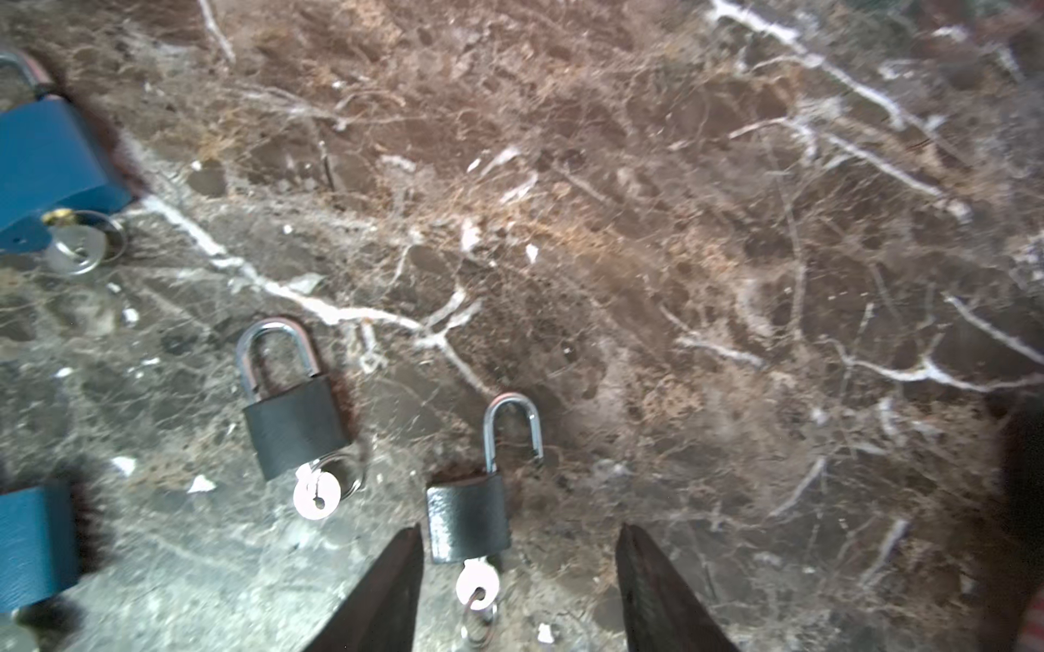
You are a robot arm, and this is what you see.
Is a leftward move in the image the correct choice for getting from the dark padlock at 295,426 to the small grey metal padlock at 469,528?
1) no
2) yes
1
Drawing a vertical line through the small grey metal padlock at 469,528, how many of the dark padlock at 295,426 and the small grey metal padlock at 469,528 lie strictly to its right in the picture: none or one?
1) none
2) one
1
